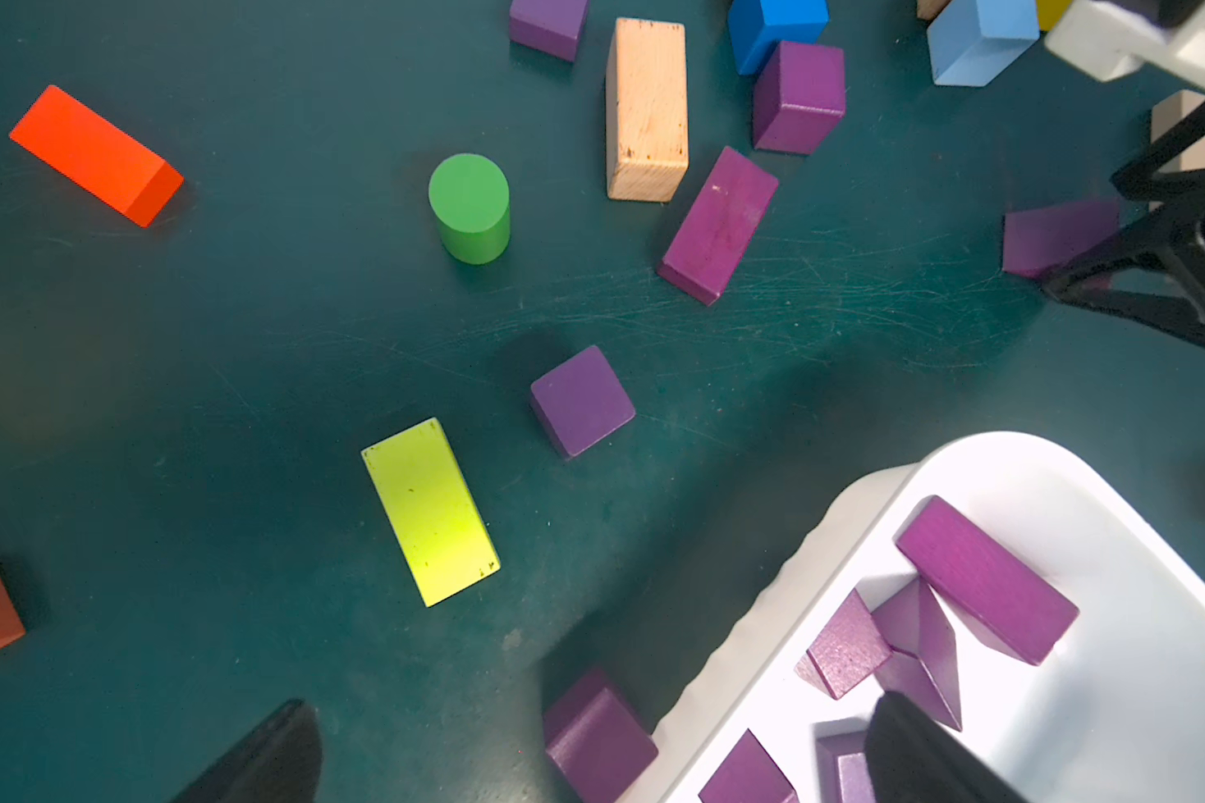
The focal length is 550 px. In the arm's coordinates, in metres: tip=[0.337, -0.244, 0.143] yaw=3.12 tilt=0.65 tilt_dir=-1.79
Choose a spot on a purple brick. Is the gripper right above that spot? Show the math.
Purple brick: at (712, 239)
Spot straight below the gripper: (545, 587)
Gap right in the image ≈ 0.068 m
Gap up in the image ≈ 0.132 m
Image right, in the arm's axes = (cos(yaw), sin(yaw)) = (cos(3.12), sin(3.12)) = (-1.000, 0.022)
Image up, in the arm's axes = (-sin(yaw), cos(yaw)) = (-0.022, -1.000)
Move = gap right × image right + gap up × image up = 0.068 × (-1.000, 0.022) + 0.132 × (-0.022, -1.000) = (-0.071, -0.131) m
Target = tip + move = (0.337, -0.244) + (-0.071, -0.131) = (0.266, -0.375) m
Distance to move = √((-0.071)² + (-0.131)²) = 0.149 m
Lined up (within 0.02 m)? 0.149 ≥ 0.02, so no
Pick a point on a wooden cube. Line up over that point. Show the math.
Wooden cube: at (647, 61)
Spot straight below the gripper: (545, 587)
Gap right in the image ≈ 0.038 m
Gap up in the image ≈ 0.193 m
Image right, in the arm's axes = (cos(yaw), sin(yaw)) = (cos(3.12), sin(3.12)) = (-1.000, 0.022)
Image up, in the arm's axes = (-sin(yaw), cos(yaw)) = (-0.022, -1.000)
Move = gap right × image right + gap up × image up = 0.038 × (-1.000, 0.022) + 0.193 × (-0.022, -1.000) = (-0.042, -0.192) m
Target = tip + move = (0.337, -0.244) + (-0.042, -0.192) = (0.295, -0.436) m
Distance to move = √((-0.042)² + (-0.192)²) = 0.197 m
Lined up before the move (within 0.02 m)? 0.197 ≥ 0.02, so no
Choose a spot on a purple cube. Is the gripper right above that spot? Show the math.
Purple cube: at (800, 93)
Spot straight below the gripper: (545, 587)
Gap right in the image ≈ 0.102 m
Gap up in the image ≈ 0.186 m
Image right, in the arm's axes = (cos(yaw), sin(yaw)) = (cos(3.12), sin(3.12)) = (-1.000, 0.022)
Image up, in the arm's axes = (-sin(yaw), cos(yaw)) = (-0.022, -1.000)
Move = gap right × image right + gap up × image up = 0.102 × (-1.000, 0.022) + 0.186 × (-0.022, -1.000) = (-0.106, -0.184) m
Target = tip + move = (0.337, -0.244) + (-0.106, -0.184) = (0.231, -0.428) m
Distance to move = √((-0.106)² + (-0.184)²) = 0.212 m
Lined up (within 0.02 m)? 0.212 ≥ 0.02, so no
